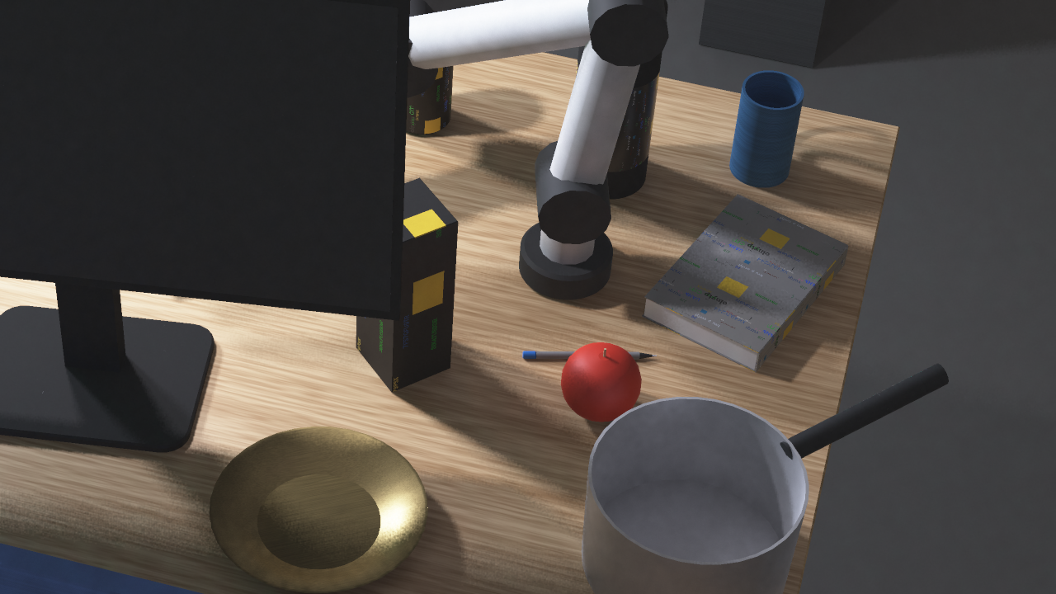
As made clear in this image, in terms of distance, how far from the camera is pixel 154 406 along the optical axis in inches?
86.03

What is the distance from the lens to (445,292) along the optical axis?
7.141 ft

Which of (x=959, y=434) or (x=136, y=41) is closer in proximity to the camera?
(x=136, y=41)

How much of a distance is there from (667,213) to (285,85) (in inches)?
25.15

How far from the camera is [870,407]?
2079 millimetres

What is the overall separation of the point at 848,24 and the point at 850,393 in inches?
37.67

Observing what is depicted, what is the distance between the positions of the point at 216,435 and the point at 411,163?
0.448 metres

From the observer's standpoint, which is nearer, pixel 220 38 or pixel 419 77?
pixel 220 38

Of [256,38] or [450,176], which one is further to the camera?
[450,176]

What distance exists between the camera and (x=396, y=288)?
208.5 centimetres

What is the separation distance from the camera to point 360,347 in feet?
7.414

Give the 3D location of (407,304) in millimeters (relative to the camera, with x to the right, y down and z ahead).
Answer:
(-115, 8, 2157)

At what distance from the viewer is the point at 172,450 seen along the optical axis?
2156mm

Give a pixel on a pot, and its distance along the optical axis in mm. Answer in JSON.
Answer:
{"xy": [709, 492], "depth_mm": 2158}

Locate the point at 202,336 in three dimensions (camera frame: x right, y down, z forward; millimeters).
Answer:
(-327, 39, 2257)

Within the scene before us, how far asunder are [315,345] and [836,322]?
542mm

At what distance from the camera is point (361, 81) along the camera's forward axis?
1.916m

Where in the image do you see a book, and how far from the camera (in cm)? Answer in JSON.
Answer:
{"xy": [745, 282], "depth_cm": 233.4}

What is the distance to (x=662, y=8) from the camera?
6.906 ft
